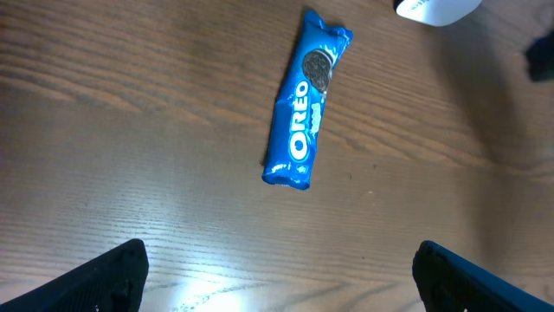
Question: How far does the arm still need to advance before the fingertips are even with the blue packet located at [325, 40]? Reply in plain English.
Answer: 26.6 centimetres more.

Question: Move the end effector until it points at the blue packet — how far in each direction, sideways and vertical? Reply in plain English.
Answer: Shift 5.2 centimetres right and 5.1 centimetres up.

